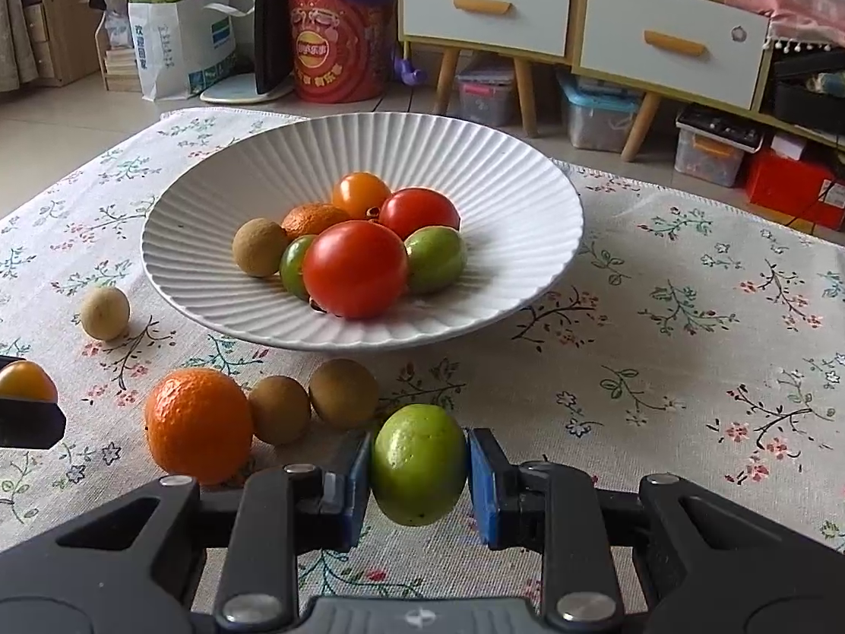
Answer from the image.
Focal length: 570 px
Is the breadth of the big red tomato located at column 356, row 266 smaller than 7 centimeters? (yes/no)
Yes.
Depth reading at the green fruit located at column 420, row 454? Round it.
The camera is separated from the green fruit located at column 420, row 454 by 12 centimeters.
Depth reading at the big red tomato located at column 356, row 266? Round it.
The distance between the lens and the big red tomato located at column 356, row 266 is 20 centimeters.
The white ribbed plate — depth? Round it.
Measured from the camera, the white ribbed plate is 27 centimeters away.
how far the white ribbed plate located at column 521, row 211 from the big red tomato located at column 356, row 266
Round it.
The direct distance between the white ribbed plate located at column 521, row 211 and the big red tomato located at column 356, row 266 works out to 11 centimeters.
